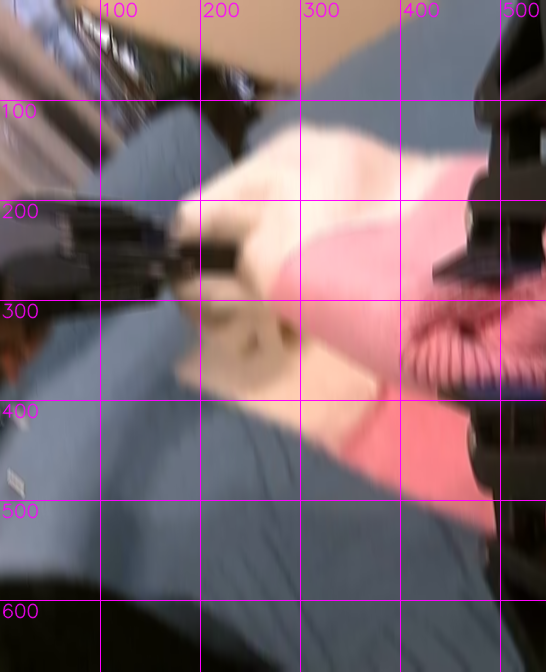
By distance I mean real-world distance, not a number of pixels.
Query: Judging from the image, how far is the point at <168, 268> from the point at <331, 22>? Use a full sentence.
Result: A string stretched from the point at <168, 268> to the point at <331, 22> would measure 834 mm.
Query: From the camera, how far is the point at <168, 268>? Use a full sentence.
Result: The scene depth at the point at <168, 268> is 289 mm.
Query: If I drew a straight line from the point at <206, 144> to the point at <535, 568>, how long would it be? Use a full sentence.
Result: The real-world distance between the point at <206, 144> and the point at <535, 568> is approximately 663 mm.
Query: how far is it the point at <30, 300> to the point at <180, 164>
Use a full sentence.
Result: The vector from the point at <30, 300> to the point at <180, 164> has a length of 435 mm.
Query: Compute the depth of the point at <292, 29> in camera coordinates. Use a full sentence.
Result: The point at <292, 29> sits 893 mm from the camera.
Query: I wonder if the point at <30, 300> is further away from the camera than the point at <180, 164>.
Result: No.
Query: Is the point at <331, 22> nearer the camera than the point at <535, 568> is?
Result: No.
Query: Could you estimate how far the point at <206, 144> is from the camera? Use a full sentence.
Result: The depth of the point at <206, 144> is 652 mm.
